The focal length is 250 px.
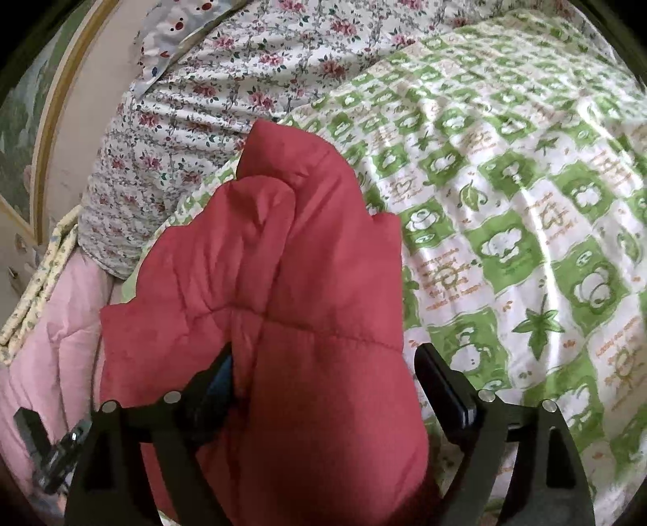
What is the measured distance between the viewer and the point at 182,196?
49.6cm

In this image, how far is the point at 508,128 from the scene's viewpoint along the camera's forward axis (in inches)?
5.50

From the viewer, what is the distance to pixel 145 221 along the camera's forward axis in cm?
53.6

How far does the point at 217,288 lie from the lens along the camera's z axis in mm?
119

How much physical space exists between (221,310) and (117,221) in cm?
69.5

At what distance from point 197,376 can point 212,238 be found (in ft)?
0.270

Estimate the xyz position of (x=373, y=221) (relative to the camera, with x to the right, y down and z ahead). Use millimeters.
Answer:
(23, -28, 120)

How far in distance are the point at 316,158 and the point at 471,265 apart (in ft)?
0.361

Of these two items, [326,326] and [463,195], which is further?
[463,195]

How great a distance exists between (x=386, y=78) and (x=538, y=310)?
0.384 m

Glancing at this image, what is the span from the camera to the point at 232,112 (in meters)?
0.381

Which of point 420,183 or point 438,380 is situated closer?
point 438,380

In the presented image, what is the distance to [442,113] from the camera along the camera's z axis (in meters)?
0.198

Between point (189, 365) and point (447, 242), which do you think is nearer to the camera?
point (189, 365)

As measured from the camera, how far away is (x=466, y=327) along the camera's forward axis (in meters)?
0.113

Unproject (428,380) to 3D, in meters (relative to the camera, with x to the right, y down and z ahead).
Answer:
(0.040, 0.042, 0.089)

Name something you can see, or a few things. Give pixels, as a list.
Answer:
- pink blanket (49, 324)

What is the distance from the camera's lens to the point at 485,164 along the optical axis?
0.145m
